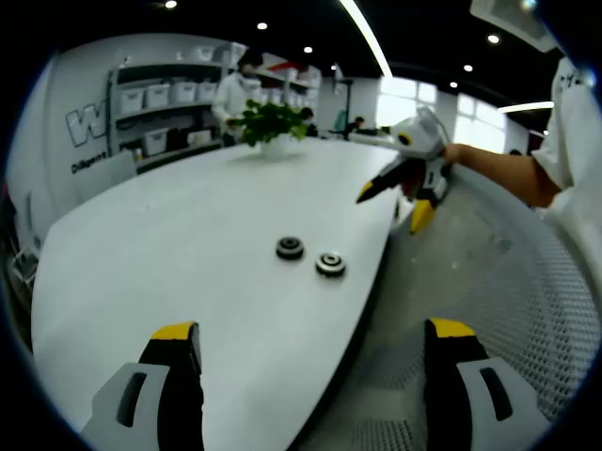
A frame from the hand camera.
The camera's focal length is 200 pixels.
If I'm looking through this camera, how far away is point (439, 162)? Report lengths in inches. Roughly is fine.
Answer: Approximately 10 inches
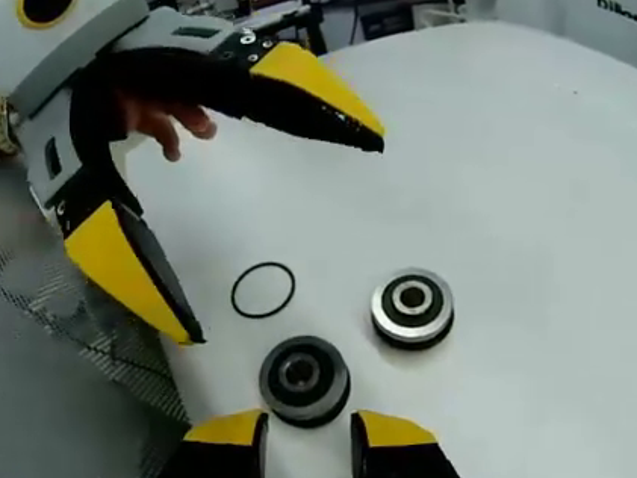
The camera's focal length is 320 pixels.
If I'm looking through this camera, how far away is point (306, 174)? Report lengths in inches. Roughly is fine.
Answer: Approximately 11 inches
